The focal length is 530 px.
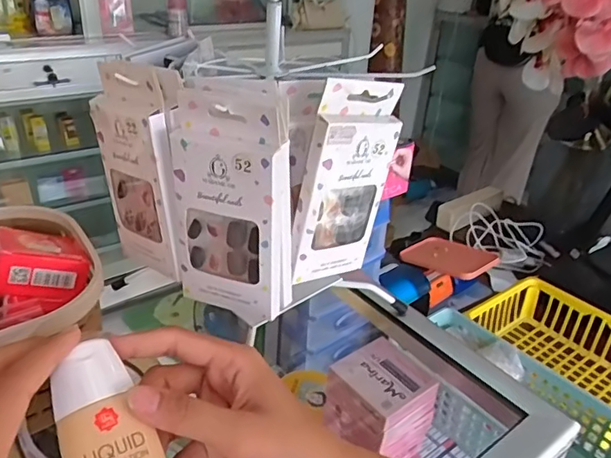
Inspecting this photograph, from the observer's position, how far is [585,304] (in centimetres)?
80.6

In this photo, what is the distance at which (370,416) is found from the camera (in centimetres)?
47.8

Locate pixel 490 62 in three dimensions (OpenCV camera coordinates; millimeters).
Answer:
(778, -702, 2226)

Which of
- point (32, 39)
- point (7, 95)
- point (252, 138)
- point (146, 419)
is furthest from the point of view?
point (32, 39)

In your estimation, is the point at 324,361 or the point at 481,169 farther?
the point at 481,169

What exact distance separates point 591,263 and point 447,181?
6.195ft

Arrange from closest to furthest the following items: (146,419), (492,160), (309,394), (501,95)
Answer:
(146,419) < (309,394) < (501,95) < (492,160)

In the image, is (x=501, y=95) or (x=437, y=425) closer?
(x=437, y=425)

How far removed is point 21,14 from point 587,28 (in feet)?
5.155

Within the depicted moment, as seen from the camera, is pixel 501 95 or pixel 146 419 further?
pixel 501 95

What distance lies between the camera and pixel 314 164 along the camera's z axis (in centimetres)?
33.6

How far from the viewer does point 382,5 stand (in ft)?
8.058

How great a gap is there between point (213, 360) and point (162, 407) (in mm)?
41

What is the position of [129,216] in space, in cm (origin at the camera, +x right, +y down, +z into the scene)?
(-12.9, -0.9, 38.6)

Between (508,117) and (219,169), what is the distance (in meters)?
2.226

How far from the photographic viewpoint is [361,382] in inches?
19.30

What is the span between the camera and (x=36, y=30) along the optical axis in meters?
1.653

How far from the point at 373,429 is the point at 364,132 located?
28.1 centimetres

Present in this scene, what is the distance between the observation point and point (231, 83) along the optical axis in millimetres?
332

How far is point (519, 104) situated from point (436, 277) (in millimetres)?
1521

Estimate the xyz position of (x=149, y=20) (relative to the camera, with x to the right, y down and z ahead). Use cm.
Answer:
(-58.9, -79.1, 200.2)

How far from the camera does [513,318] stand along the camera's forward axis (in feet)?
2.928

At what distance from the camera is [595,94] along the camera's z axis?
3.366 ft
